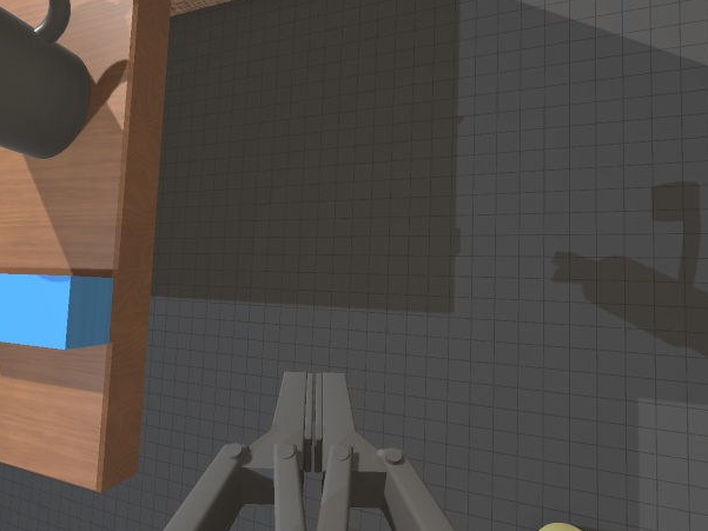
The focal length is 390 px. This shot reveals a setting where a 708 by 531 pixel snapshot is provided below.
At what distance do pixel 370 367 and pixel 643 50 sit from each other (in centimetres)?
73.2

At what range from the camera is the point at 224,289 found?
881mm

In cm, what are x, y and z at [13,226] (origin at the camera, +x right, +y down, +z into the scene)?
(-21.9, -2.5, 22.5)

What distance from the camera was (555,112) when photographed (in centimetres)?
74.5

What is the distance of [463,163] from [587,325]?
356 mm

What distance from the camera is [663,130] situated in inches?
27.77

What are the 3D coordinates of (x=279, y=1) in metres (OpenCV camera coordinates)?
(-0.180, -0.624, 0.903)

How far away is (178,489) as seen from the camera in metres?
0.871

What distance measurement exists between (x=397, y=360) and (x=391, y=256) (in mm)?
207

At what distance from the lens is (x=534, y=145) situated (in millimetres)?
749

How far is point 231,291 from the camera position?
0.876 m

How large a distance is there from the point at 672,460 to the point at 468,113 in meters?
0.665

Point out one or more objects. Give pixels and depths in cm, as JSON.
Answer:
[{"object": "block", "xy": [27, 309], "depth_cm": 18.2}]

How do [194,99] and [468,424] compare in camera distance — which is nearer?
[468,424]

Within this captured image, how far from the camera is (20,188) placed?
22.5cm

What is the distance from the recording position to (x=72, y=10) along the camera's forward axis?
0.225 m

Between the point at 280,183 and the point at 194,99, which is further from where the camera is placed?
the point at 194,99

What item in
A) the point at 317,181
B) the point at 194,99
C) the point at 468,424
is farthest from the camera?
the point at 194,99
